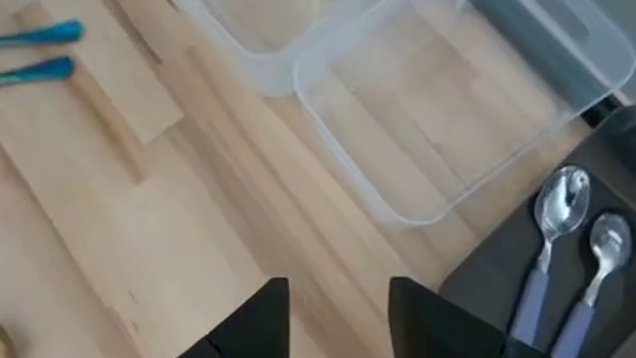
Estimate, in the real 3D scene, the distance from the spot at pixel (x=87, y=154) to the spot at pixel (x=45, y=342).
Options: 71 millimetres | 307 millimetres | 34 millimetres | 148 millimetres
148 millimetres

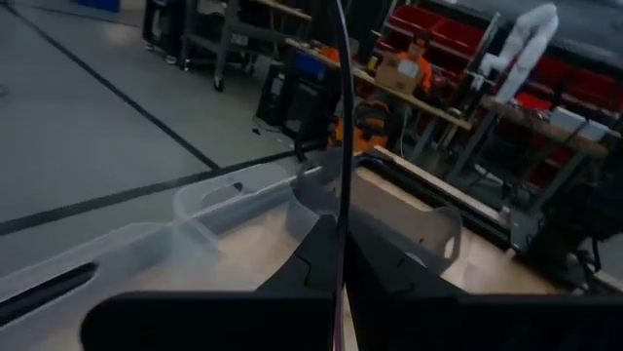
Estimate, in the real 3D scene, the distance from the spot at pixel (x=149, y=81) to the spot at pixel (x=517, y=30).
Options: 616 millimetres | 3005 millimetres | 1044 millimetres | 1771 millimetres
3005 millimetres

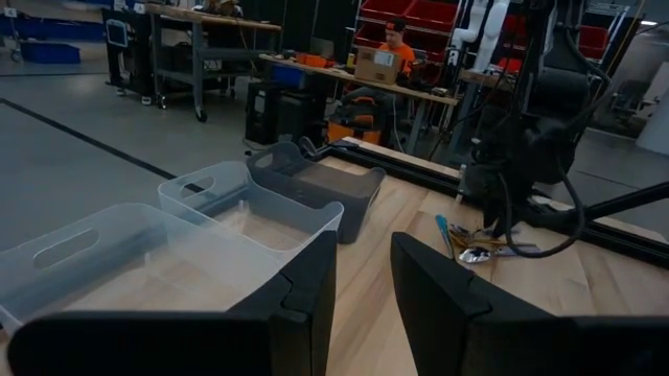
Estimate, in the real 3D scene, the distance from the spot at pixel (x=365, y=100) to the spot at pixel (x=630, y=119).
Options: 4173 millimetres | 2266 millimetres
4173 millimetres

